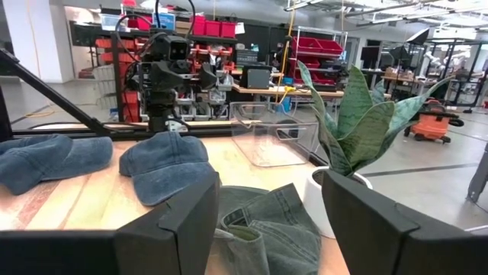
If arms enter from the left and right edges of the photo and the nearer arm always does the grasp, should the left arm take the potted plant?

no

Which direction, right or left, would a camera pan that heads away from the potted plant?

left

